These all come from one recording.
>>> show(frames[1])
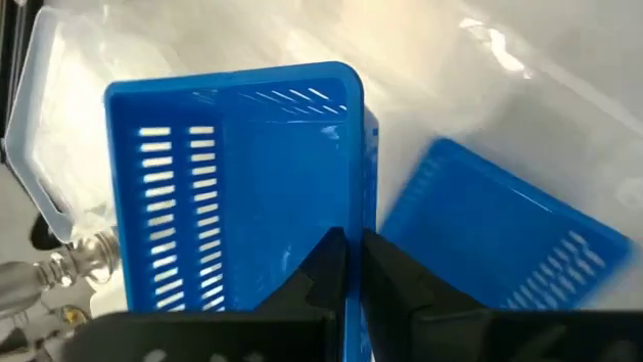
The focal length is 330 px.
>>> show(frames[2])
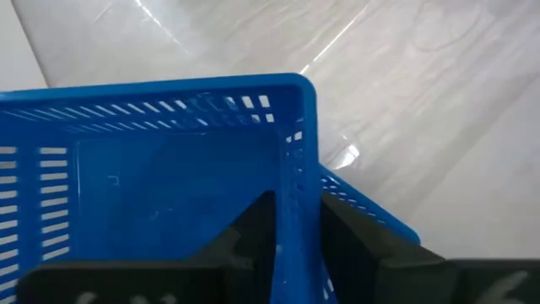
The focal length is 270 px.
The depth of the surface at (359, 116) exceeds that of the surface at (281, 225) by four centimetres.
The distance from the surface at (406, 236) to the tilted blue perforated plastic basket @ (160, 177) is sixteen centimetres.
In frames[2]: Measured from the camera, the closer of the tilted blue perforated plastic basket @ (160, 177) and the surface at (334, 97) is the tilted blue perforated plastic basket @ (160, 177).
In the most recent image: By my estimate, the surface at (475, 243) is twenty-one centimetres from the camera.
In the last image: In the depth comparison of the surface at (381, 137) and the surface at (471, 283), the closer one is the surface at (471, 283).
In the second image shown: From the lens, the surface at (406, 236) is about sixteen centimetres away.
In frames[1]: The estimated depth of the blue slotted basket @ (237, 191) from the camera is nineteen centimetres.
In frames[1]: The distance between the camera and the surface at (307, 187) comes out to seventeen centimetres.
